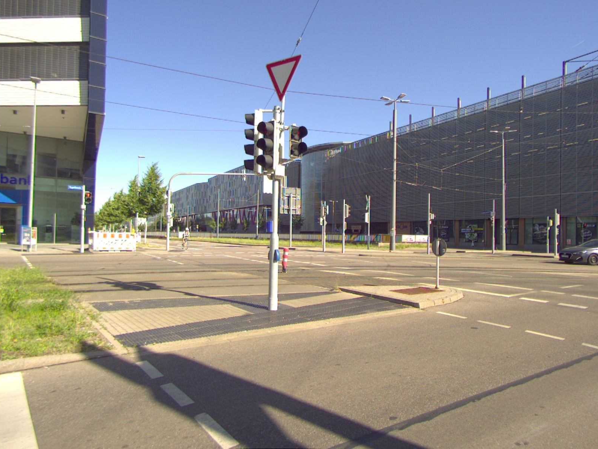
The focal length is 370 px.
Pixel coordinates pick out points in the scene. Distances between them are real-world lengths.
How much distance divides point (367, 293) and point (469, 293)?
2415 millimetres

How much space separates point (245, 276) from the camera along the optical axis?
1052cm

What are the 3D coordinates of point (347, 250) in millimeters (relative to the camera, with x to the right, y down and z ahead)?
(3145, 1682, 24479)

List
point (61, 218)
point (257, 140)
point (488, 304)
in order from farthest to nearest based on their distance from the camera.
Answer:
point (61, 218)
point (488, 304)
point (257, 140)

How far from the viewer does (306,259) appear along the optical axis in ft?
57.1

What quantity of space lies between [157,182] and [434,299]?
30.6m

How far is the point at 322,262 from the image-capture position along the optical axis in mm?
16422

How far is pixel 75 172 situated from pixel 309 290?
29104 mm

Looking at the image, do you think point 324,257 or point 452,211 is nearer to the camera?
point 324,257

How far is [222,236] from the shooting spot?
169ft

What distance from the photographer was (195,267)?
41.3 feet

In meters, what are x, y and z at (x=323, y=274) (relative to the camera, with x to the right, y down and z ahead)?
(0.76, 1.50, 11.66)

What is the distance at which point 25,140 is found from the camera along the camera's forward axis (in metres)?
27.9

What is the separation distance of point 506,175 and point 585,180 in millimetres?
10441

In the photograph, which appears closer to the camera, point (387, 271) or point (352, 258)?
point (387, 271)

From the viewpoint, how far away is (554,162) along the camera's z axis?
5404cm

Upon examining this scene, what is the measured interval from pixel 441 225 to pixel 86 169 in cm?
5968

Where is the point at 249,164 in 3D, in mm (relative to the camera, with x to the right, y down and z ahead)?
(-888, -1014, 6466)

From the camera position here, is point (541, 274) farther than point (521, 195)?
No

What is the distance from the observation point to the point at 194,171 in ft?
84.5

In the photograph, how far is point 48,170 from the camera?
105ft

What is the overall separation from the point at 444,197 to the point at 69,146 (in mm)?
59855

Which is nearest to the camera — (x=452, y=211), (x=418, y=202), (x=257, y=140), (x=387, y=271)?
(x=257, y=140)
